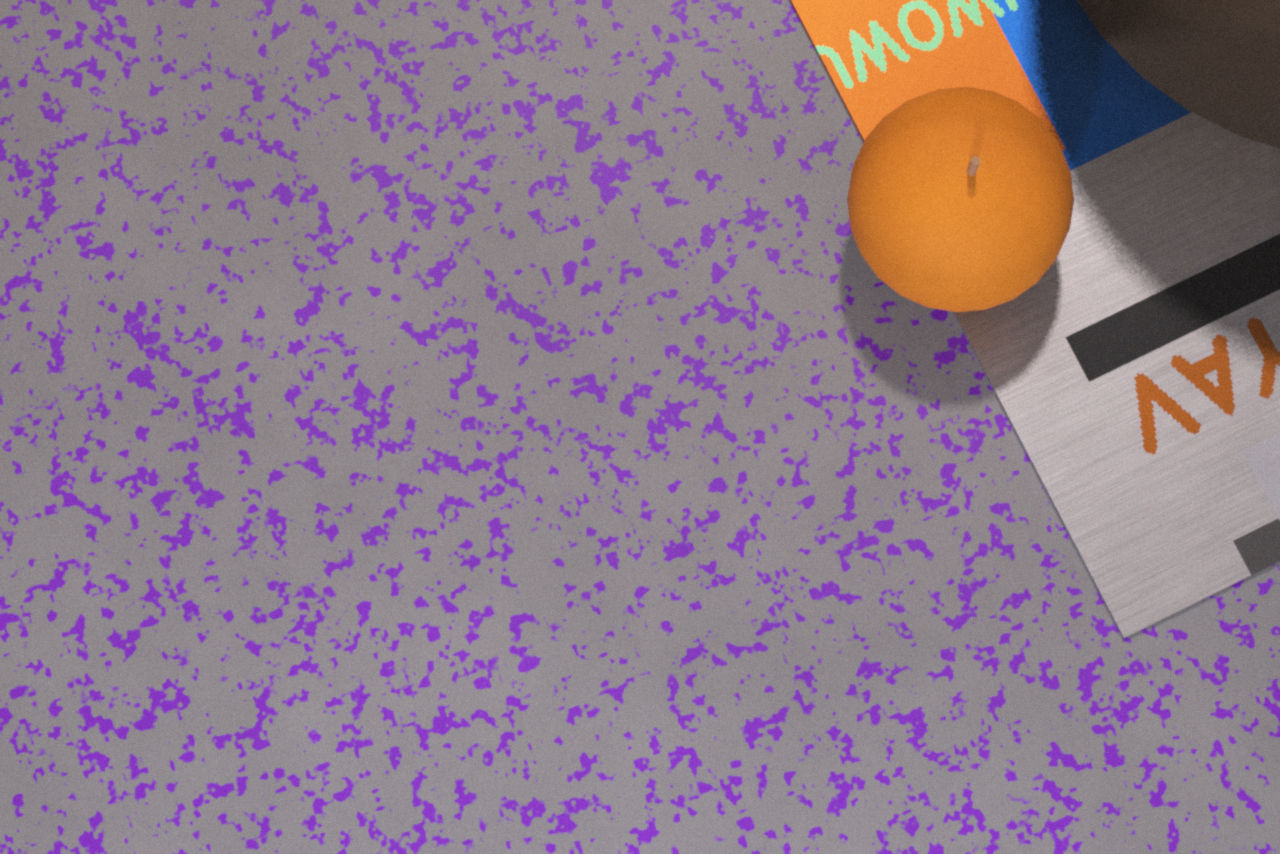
| the surface at (1238, 74) distance from lens | 31.2 in |
| the surface at (984, 222) distance from lens | 30.6 in |
| the surface at (123, 295) distance from lens | 32.7 in |
| the surface at (551, 335) distance from lens | 32.6 in |
| the surface at (525, 612) distance from lens | 32.1 in |
| the surface at (1169, 634) distance from lens | 32.0 in |
| distance from camera to the surface at (768, 198) | 32.9 in |
